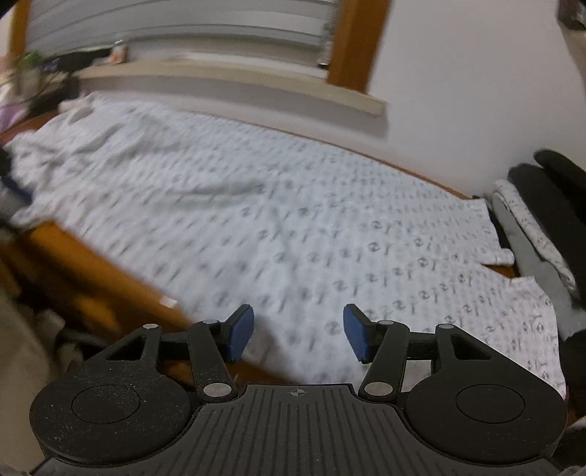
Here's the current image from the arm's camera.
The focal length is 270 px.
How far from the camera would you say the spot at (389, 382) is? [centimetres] 6.0 centimetres
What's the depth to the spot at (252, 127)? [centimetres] 47.3 centimetres
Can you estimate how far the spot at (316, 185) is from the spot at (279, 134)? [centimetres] 18.2 centimetres
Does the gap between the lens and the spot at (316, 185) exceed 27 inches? no
